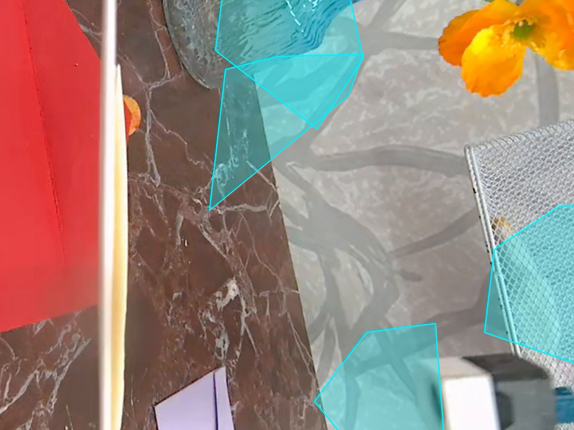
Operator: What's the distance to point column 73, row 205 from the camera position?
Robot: Around 31.9 centimetres
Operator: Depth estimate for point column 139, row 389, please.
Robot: Around 36.2 centimetres
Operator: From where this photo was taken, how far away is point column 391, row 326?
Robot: Around 75.8 centimetres
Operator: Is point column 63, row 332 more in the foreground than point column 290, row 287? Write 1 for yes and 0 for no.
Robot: 1
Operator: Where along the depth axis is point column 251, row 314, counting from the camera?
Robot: Around 56.0 centimetres
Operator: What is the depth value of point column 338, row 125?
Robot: Around 76.5 centimetres
